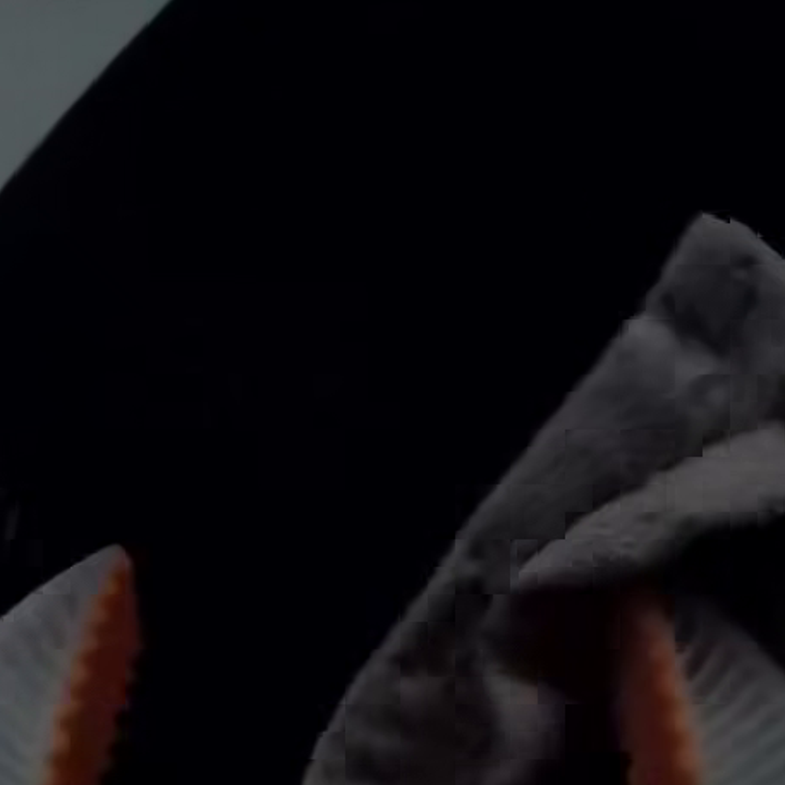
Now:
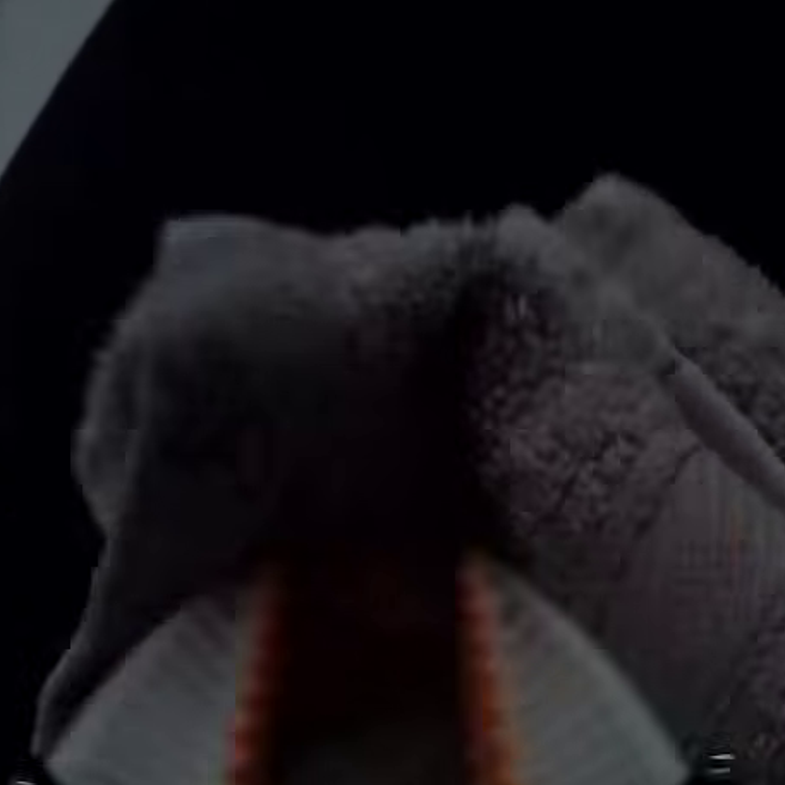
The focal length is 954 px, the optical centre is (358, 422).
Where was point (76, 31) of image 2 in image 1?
[86, 40]
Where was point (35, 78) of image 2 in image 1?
[33, 81]
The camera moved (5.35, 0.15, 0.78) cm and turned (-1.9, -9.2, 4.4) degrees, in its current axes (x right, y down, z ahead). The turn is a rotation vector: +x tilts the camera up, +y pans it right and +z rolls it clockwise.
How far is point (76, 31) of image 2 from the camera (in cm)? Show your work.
Match in image 1: (86, 40)
Lens distortion: too large to triangulate
Estimated depth ≈ 37.2 cm
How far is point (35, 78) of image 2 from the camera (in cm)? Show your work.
Match in image 1: (33, 81)
Lens distortion: too large to triangulate
Estimated depth ≈ 39.3 cm
